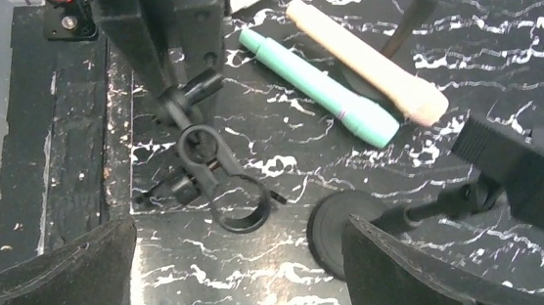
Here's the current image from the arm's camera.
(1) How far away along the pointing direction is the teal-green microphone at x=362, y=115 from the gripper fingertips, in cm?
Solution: 27.2 cm.
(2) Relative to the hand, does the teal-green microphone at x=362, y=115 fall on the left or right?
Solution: Right.
